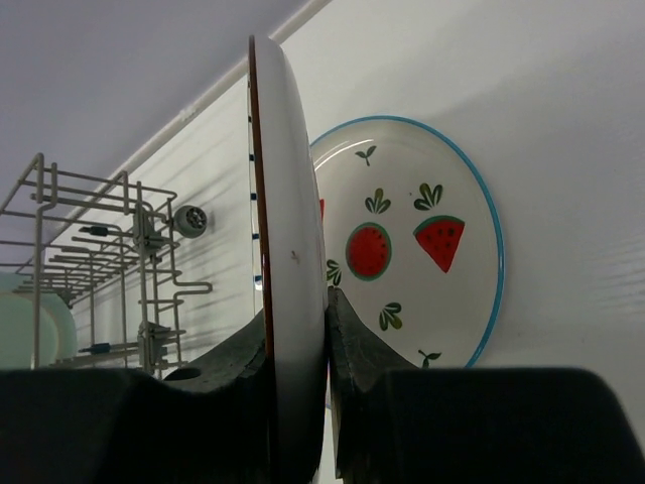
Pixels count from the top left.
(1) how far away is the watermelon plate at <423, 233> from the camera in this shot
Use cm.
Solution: The depth is 26.2 cm.
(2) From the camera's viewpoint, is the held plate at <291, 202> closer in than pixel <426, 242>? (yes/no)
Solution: Yes.
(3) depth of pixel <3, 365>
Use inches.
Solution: It's about 18.8 in away.
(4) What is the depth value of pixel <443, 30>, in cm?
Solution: Estimated at 27.0 cm.
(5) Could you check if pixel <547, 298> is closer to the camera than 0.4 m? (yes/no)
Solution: Yes.
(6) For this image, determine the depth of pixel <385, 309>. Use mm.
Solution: 274 mm.
